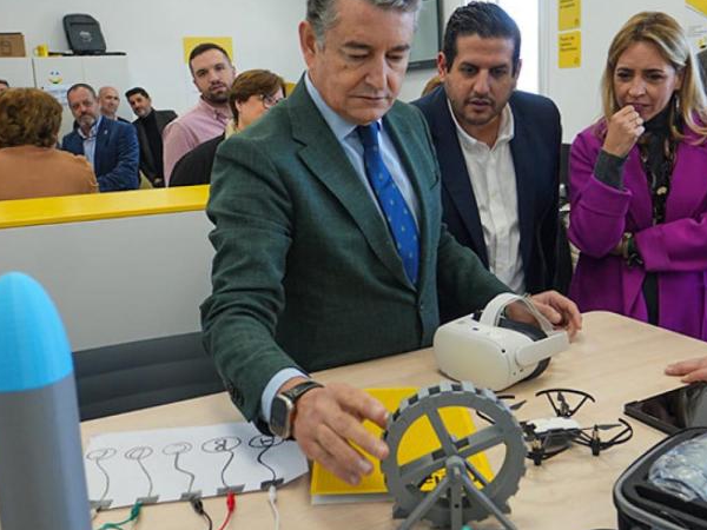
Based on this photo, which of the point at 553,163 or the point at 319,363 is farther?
the point at 553,163

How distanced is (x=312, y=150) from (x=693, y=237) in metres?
1.11

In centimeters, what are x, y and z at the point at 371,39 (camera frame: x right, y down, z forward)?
(3, -38, 126)

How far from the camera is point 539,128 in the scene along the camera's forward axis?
199 centimetres

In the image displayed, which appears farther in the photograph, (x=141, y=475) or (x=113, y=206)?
(x=113, y=206)

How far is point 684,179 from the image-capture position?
76.4 inches

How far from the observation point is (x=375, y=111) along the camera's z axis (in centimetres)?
132

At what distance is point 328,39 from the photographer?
129 centimetres

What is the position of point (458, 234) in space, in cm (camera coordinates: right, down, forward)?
(27, -8, 190)

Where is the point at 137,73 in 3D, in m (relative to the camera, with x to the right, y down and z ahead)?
(-2.25, -1.99, 7.80)

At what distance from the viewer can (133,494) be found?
986 millimetres

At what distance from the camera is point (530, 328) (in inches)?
51.2

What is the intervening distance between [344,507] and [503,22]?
1.36 meters

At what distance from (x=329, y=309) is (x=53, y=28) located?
23.5 feet

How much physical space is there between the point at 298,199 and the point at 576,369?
59 cm

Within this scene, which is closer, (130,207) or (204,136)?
(130,207)

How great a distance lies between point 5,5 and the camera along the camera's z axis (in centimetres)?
724

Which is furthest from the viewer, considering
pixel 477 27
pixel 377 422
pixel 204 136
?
pixel 204 136

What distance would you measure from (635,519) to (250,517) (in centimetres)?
45

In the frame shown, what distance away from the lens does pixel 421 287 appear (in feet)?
4.73

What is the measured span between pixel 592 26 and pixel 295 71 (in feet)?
13.0

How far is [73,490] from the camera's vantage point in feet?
1.46

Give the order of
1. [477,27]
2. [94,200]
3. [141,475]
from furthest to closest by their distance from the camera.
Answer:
[94,200], [477,27], [141,475]
